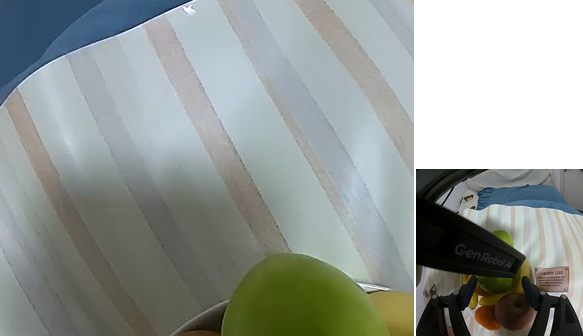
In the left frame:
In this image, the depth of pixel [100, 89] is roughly 20 cm.
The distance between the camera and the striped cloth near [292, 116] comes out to 19 cm.
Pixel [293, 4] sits 20 cm from the camera.
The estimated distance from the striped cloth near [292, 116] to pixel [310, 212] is 5 cm.
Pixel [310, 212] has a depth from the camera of 18 cm.
